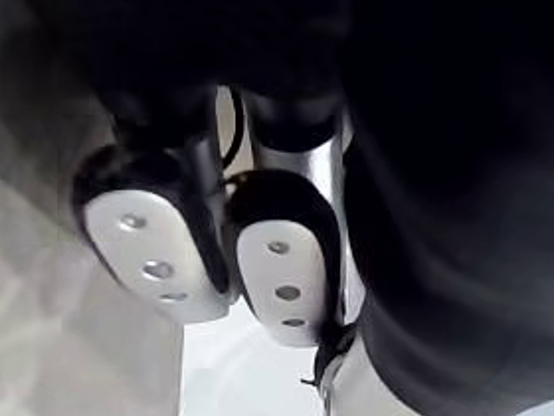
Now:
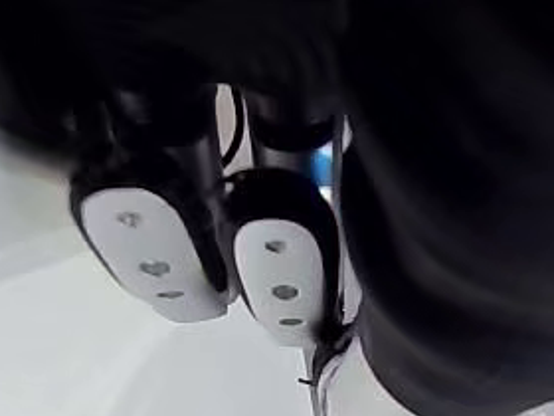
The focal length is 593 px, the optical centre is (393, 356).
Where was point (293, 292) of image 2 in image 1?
on the gripper
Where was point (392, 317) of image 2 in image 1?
on the gripper
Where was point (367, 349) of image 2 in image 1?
on the gripper
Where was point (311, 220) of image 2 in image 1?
on the gripper
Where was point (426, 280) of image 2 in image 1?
on the gripper
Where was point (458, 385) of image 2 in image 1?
on the gripper
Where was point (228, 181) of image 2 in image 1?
on the gripper
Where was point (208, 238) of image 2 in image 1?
on the gripper
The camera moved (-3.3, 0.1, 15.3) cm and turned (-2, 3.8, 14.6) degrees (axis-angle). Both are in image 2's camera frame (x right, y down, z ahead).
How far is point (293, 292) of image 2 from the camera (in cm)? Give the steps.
In image 1: it moves with the camera, so can't triangulate
Depth ≈ 10.8 cm
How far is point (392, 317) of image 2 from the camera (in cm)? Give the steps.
In image 1: it moves with the camera, so can't triangulate
Depth ≈ 7.9 cm
